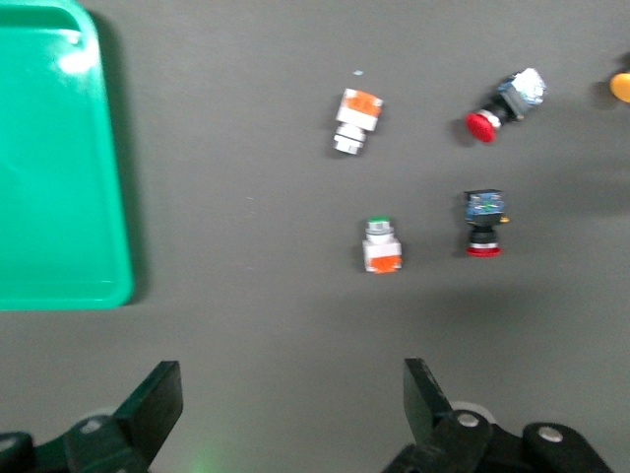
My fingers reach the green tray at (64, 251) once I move 12 inches left, 1 inch up and 12 inches forward.
